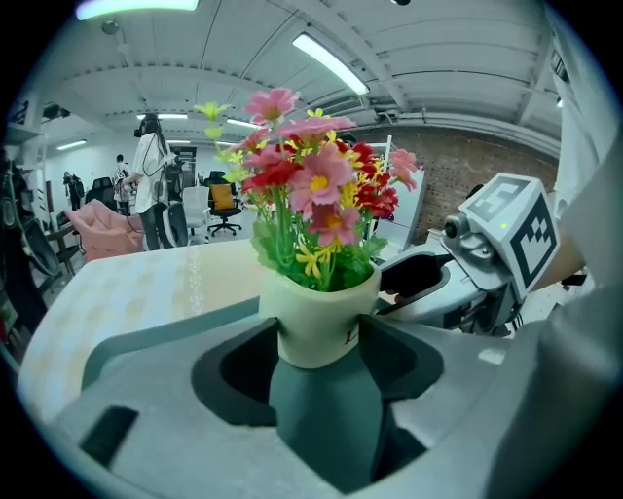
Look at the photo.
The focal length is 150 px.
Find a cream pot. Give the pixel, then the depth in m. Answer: (x=316, y=314), 0.080 m
